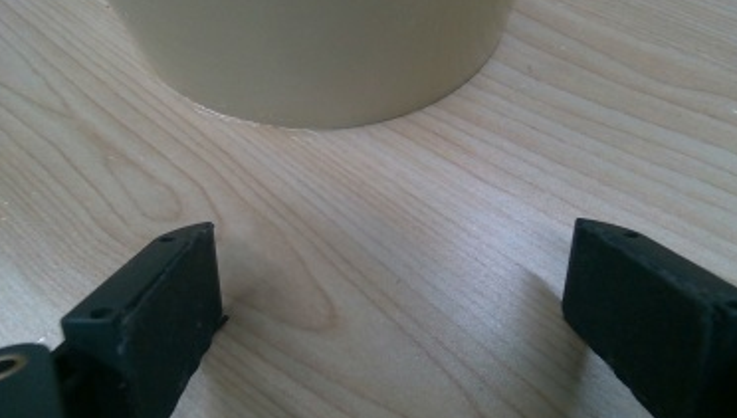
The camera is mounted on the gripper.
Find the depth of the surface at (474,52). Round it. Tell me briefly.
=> Roughly 0.13m.
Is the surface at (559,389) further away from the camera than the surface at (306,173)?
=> Nope.
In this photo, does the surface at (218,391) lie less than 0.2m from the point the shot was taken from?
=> Yep.
